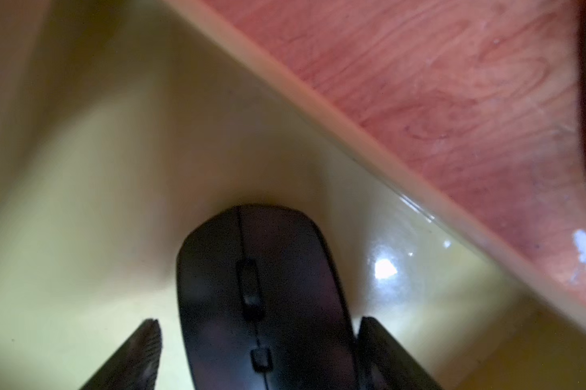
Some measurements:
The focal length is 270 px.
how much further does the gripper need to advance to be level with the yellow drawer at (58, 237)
3.2 cm
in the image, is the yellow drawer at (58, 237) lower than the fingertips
No
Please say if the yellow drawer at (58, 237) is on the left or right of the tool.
Left
